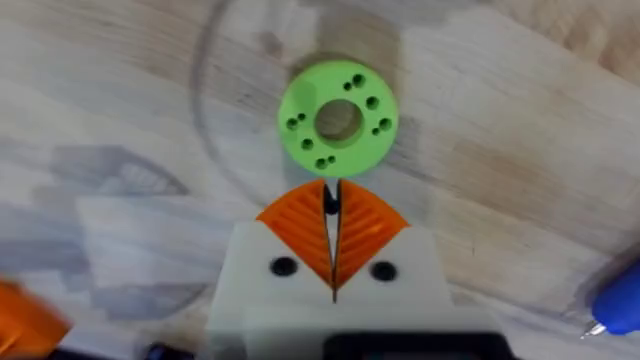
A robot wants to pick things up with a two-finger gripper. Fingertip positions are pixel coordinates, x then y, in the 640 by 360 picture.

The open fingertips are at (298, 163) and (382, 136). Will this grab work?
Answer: No

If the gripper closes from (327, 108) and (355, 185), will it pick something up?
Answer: Yes

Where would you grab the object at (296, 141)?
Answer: [[336, 117], [405, 93]]

